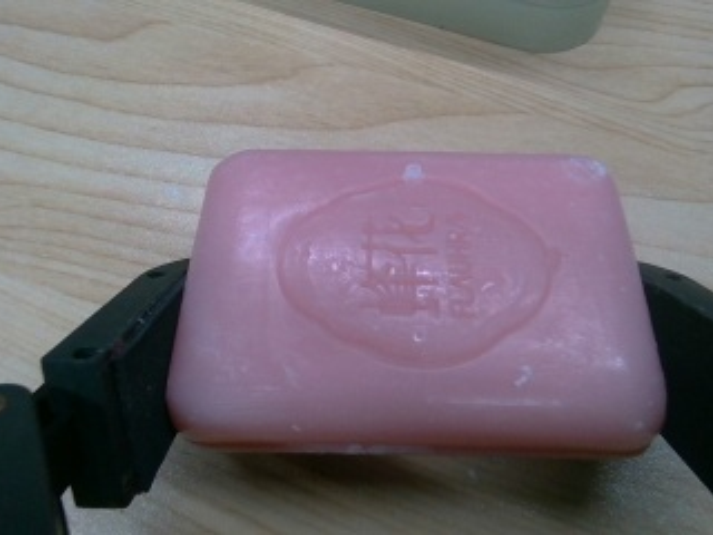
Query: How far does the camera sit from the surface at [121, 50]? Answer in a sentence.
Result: In camera coordinates, the surface at [121, 50] has a depth of 0.140m.
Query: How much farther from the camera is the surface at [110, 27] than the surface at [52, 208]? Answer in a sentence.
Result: From the viewpoint, the surface at [110, 27] is farther than the surface at [52, 208] by approximately 0.027m.
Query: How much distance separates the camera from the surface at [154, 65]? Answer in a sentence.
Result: The surface at [154, 65] has a depth from the camera of 0.137m.
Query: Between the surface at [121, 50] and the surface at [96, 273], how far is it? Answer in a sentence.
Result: The 3D distance between the surface at [96, 273] and the surface at [121, 50] comes to 0.071m.
